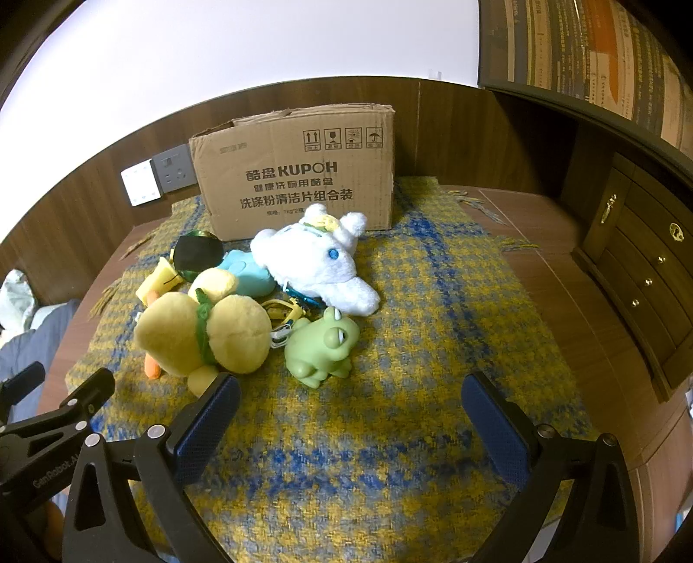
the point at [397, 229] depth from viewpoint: 32.8 cm
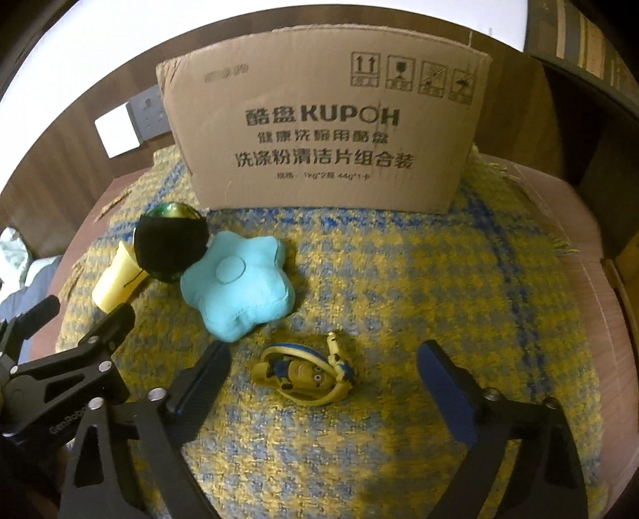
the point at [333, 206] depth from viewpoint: 20.5 cm
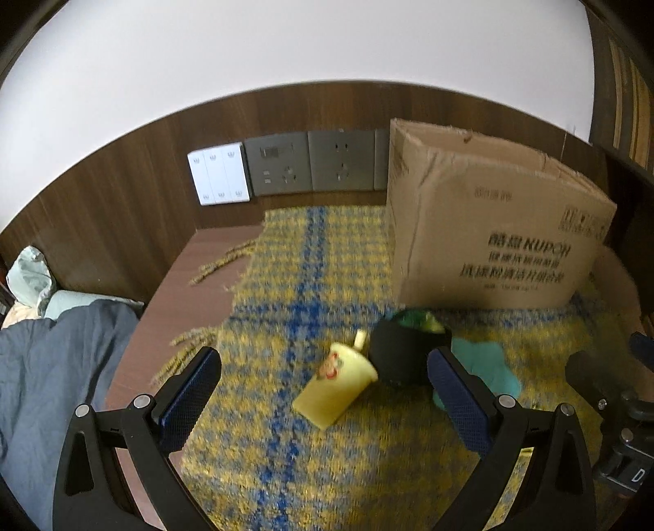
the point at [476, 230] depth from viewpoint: 16.2 cm
